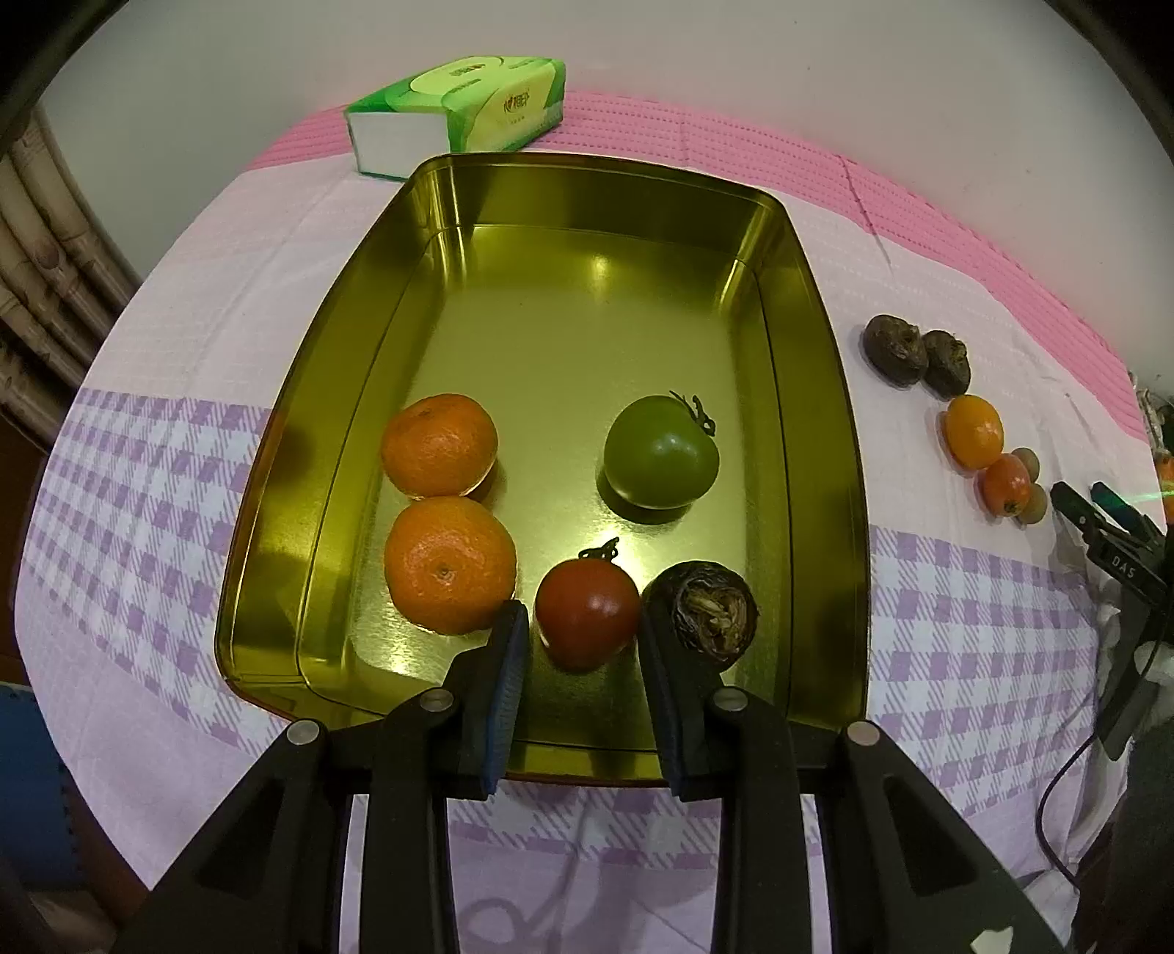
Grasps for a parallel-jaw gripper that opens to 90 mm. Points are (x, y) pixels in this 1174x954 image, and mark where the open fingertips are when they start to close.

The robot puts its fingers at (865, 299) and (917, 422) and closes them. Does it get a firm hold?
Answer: Yes

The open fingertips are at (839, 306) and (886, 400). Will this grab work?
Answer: No

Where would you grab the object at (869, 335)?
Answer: [[867, 311], [916, 401]]

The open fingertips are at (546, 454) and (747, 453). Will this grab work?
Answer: Yes

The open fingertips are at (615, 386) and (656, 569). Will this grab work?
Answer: Yes

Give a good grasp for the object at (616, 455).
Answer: [[571, 476], [729, 461]]

